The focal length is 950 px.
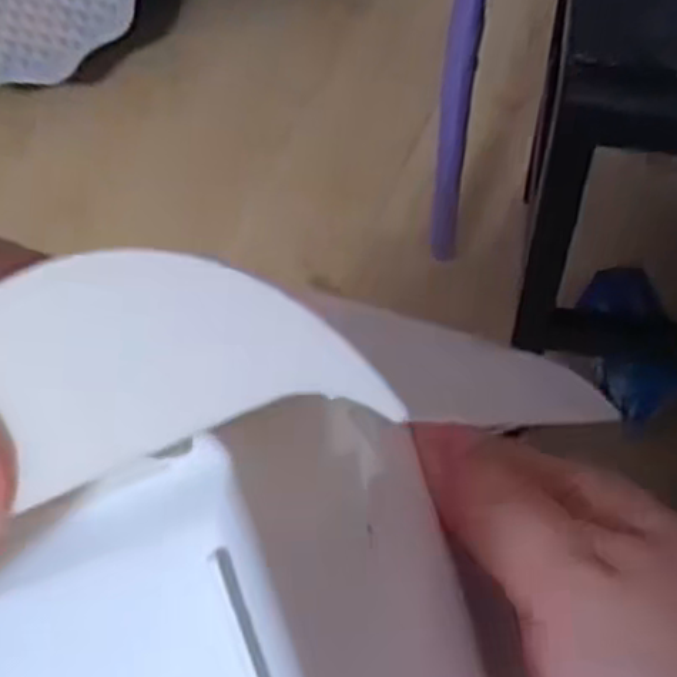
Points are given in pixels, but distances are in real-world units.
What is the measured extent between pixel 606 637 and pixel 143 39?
1.30 m

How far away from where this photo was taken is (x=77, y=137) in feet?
4.01

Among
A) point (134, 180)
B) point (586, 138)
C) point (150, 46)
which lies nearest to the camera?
point (586, 138)

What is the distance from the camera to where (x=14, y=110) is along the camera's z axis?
4.151 ft

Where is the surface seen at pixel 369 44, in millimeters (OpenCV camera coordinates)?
(49, -403, 1402)

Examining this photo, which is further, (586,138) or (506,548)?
(586,138)

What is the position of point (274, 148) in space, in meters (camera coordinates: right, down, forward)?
(-0.077, -0.233, 1.260)

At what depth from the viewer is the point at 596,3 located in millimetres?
773

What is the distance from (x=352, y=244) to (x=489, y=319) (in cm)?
21.9

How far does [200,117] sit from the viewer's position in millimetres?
1281

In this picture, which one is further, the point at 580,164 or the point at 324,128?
the point at 324,128

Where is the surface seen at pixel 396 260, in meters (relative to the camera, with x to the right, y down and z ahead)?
(0.071, -0.089, 1.136)

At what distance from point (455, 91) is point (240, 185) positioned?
377mm

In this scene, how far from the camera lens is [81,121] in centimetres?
123.8

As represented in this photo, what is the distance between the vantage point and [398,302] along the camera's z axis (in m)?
1.08

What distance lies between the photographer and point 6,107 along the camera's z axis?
1.27 metres

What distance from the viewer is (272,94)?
1.32 meters

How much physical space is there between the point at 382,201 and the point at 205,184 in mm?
216

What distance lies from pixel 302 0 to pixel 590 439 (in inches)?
52.58

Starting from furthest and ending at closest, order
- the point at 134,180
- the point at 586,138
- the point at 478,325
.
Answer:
1. the point at 134,180
2. the point at 478,325
3. the point at 586,138

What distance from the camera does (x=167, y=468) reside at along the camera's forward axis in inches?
4.76

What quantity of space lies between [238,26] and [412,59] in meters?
0.24
